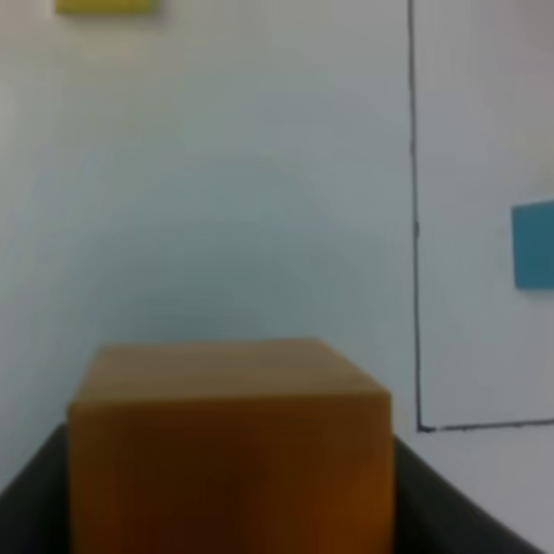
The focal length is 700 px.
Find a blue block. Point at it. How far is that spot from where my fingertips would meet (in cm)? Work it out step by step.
Where the fingertips would meet: at (201, 453), depth ≈ 12.0 cm
Blue block: at (534, 218), depth ≈ 32.2 cm
Ahead = object depth − fingertip depth = 32.2 − 12.0 = 20.2 cm
Right of the fingertips ≈ 15.5 cm
Down from the fingertips ≈ -5.7 cm
Distance = √(ahead² + right² + down²) = √(20.2² + 15.5² + (-5.7)²) = 26.1 cm
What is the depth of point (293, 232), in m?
0.30
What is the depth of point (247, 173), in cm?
29.9
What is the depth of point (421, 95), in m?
0.32
